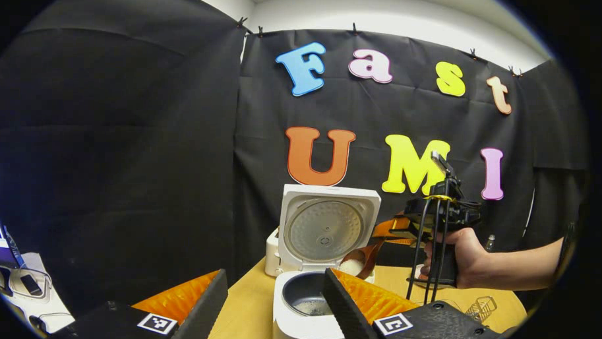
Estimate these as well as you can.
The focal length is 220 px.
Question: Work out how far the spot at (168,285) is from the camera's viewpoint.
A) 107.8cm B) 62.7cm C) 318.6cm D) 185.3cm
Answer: B

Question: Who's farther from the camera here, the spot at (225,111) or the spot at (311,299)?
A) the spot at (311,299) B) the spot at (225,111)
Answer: B

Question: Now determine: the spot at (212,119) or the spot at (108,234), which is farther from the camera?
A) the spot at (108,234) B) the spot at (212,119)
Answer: B

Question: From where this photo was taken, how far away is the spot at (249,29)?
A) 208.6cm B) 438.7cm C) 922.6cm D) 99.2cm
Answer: D

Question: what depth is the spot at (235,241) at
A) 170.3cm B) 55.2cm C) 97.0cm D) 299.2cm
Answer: C

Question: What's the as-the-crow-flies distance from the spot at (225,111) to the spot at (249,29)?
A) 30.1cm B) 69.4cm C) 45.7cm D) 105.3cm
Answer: B

